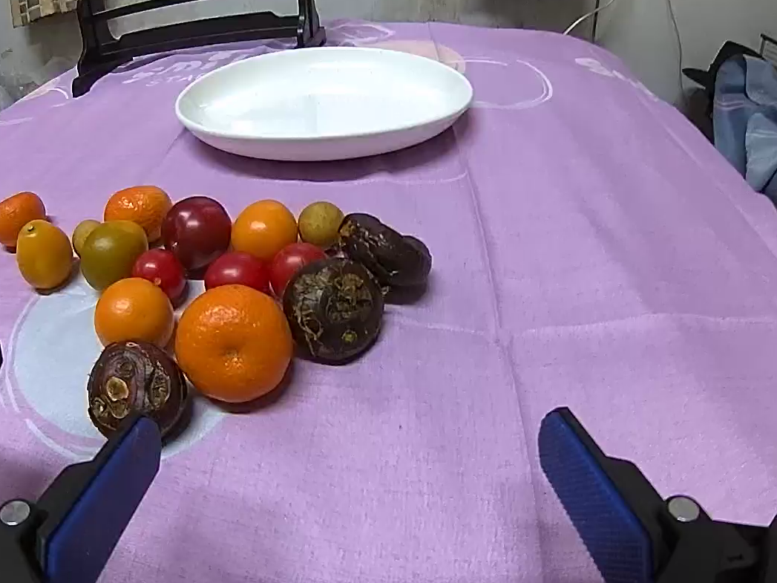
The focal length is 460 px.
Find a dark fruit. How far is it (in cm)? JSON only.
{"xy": [334, 303], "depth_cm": 18.1}
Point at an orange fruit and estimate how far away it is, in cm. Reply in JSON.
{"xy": [235, 333], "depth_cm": 15.8}
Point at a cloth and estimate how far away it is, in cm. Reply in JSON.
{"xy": [355, 571], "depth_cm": 12.5}
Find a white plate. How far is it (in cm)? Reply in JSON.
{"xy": [326, 102], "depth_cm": 40.0}
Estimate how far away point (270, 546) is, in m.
0.133
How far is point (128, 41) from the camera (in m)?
0.558
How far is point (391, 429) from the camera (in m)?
0.165
